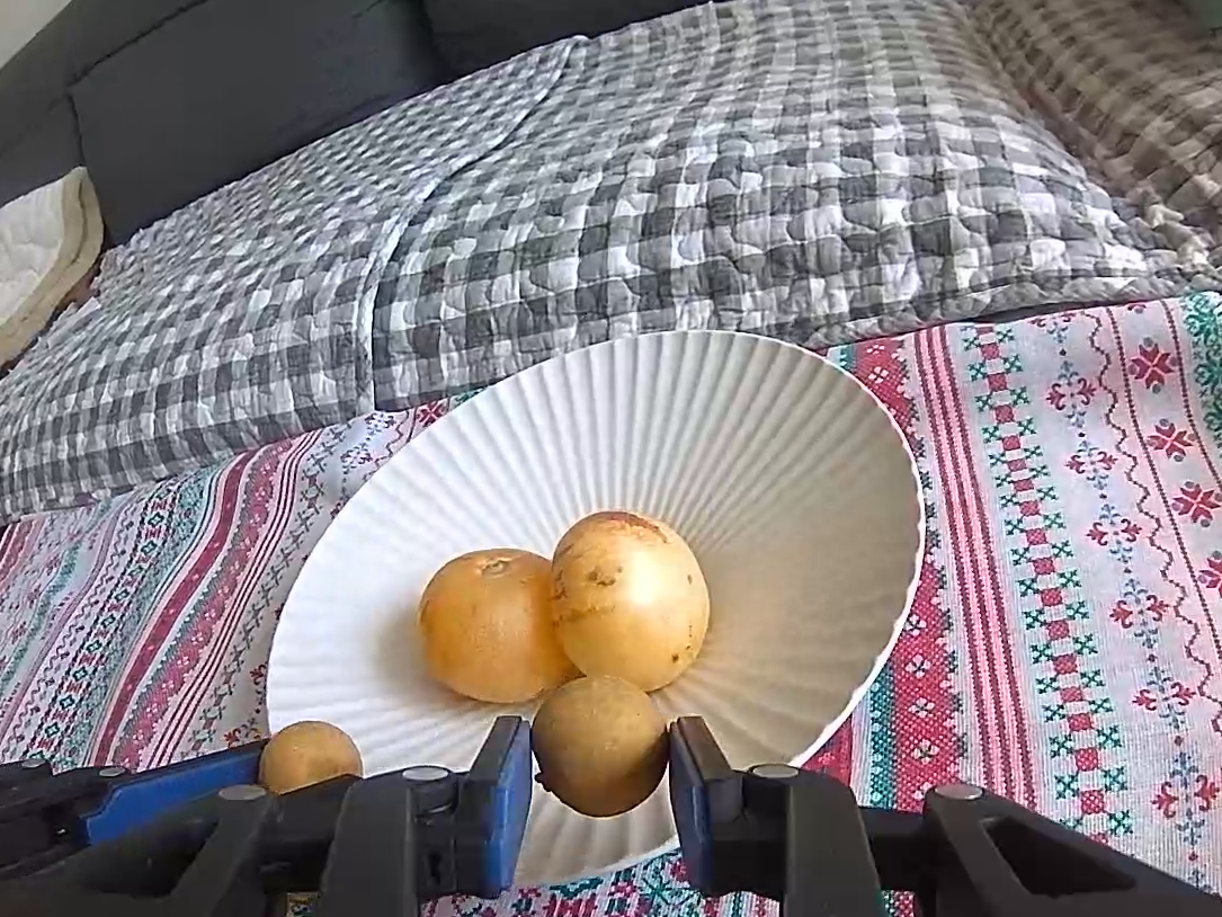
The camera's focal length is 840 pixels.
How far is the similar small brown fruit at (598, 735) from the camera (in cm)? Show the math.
True span ≈ 2.4 cm
Edges: (596, 677), (603, 818)
Span in the image = √((603 - 596)² + (818 - 677)²) = 141 px
Distance = focal length · true span / span in the image = 840 · 2.4 / 141 = 14.3 cm
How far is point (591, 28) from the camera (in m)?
0.705
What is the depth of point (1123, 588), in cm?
20.5
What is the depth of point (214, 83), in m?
0.847
